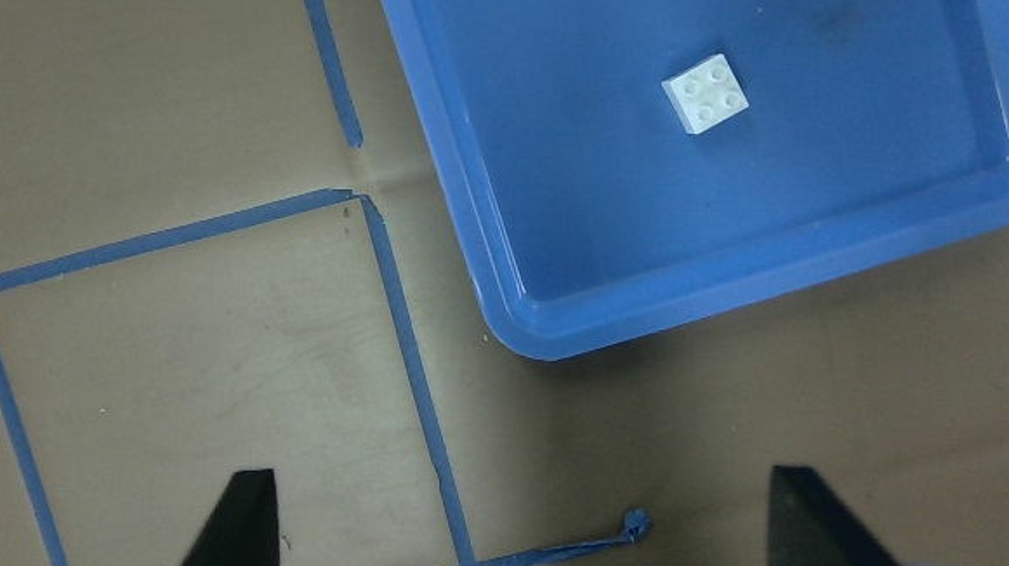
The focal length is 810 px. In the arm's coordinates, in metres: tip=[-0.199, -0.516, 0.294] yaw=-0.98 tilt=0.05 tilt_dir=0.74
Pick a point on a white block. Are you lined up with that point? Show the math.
White block: at (705, 96)
Where the gripper would land: (496, 262)
Error right in the image ≈ 0.113 m
Error up in the image ≈ 0.088 m
Image right, in the arm's axes = (cos(yaw), sin(yaw)) = (cos(-0.98), sin(-0.98)) = (0.557, -0.830)
Image up, in the arm's axes = (-sin(yaw), cos(yaw)) = (0.830, 0.557)
Move = error right × image right + error up × image up = 0.113 × (0.557, -0.830) + 0.088 × (0.830, 0.557) = (0.136, -0.045) m
New position = tip + move = (-0.199, -0.516) + (0.136, -0.045) = (-0.063, -0.561) m
Length of the move = √(0.136² + (-0.045)²) = 0.143 m
Lined up (within 0.02 m)? 0.143 ≥ 0.02, so no
